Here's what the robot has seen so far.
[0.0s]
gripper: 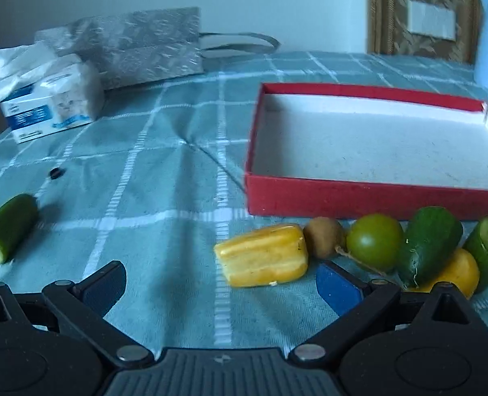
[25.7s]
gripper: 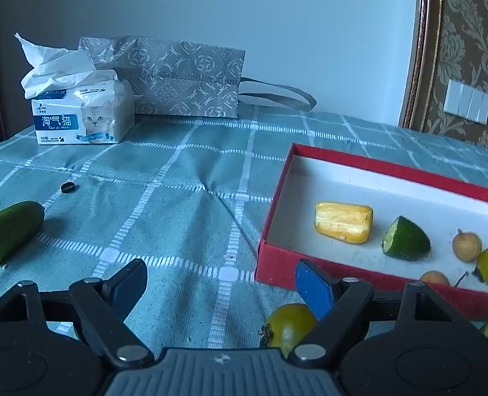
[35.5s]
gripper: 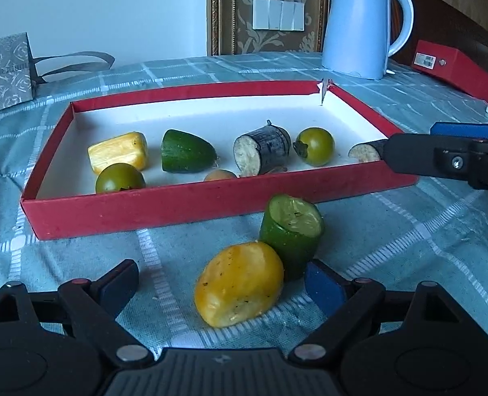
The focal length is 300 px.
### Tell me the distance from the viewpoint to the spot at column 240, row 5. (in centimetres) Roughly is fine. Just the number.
67

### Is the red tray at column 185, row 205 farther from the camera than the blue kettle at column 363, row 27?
No.

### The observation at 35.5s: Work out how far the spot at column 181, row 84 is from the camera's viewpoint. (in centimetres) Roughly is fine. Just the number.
44

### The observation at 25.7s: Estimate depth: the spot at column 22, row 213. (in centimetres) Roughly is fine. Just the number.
19

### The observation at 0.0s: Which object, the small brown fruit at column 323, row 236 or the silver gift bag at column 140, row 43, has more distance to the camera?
silver gift bag

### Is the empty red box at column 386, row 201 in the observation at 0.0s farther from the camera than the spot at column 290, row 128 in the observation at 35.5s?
No.

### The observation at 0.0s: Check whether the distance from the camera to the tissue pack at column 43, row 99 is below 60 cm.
Yes.

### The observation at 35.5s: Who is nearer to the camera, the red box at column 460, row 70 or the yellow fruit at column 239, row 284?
yellow fruit

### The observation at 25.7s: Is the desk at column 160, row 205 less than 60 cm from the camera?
Yes.

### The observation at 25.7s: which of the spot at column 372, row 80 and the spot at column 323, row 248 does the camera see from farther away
spot at column 372, row 80

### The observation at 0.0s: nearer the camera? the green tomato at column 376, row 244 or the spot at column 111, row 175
green tomato at column 376, row 244

